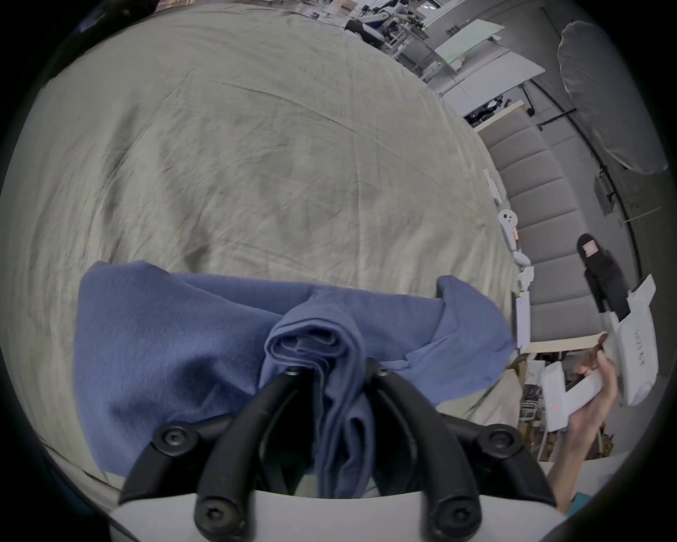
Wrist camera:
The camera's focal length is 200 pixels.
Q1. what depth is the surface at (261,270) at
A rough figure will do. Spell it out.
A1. Twelve centimetres

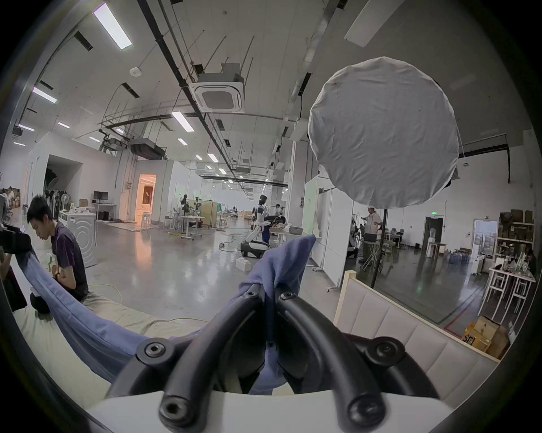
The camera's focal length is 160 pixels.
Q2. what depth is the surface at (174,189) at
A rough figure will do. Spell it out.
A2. Six hundred eleven centimetres

